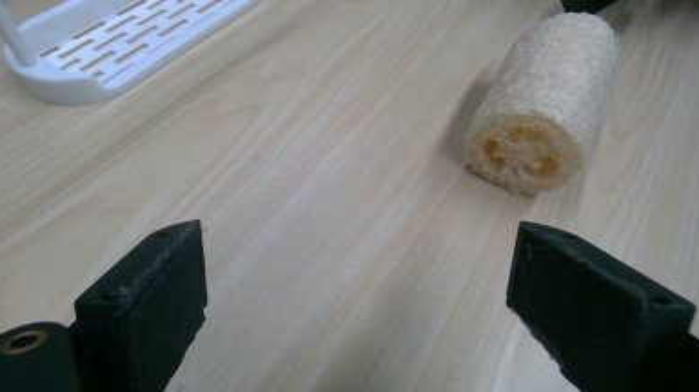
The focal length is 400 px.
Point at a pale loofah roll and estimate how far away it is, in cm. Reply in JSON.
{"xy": [531, 138], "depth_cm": 15.8}
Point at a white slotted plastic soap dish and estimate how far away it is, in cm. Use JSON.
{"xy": [86, 49], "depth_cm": 22.2}
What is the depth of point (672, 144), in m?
0.21
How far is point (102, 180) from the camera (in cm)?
17.6
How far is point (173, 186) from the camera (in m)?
0.18
